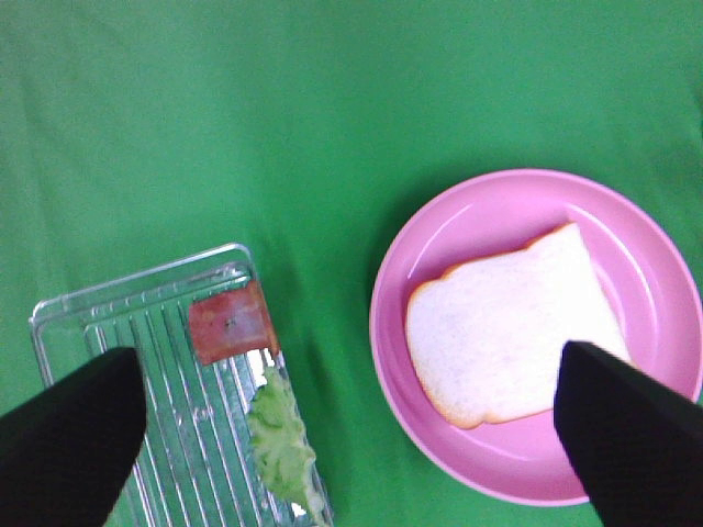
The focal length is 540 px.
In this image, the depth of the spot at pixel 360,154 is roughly 38.1 cm.
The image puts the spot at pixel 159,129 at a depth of 38.1 cm.
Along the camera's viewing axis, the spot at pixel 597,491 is 10.5 cm out.
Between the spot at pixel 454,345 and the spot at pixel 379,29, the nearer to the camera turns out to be the spot at pixel 454,345.
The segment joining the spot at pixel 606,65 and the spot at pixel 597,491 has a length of 36.0 cm.
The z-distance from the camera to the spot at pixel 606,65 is 39.1 cm.
